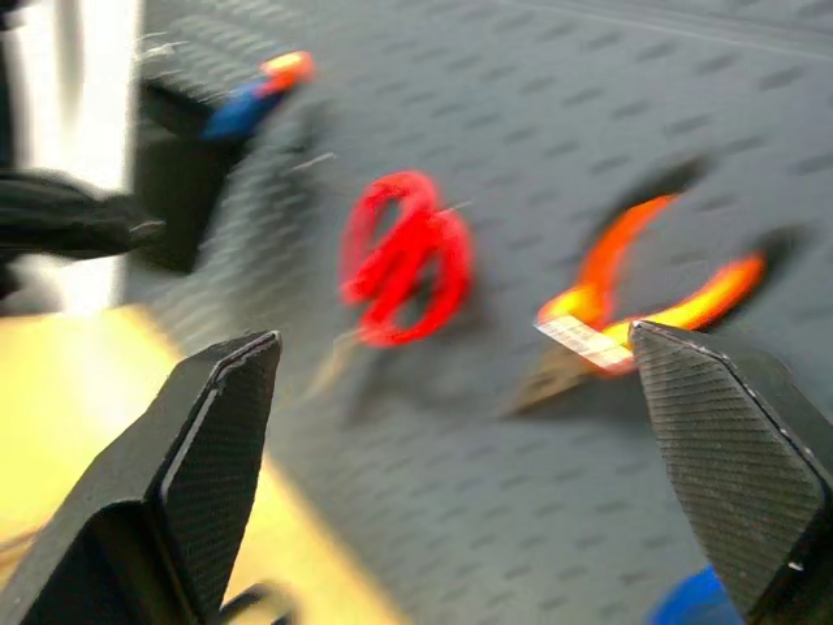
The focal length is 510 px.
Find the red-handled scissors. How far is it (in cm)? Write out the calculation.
Location: (380, 272)
Endpoints: (407, 171), (407, 343)
Size in pixels = 343 - 171 = 172 px
Actual size ≈ 10.1 cm
Distance from the camera = focal length · actual size / size in pixels = 510 · 10.1 / 172 = 29.9 cm
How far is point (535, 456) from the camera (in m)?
0.277
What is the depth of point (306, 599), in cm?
34.3
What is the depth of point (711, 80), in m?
0.201
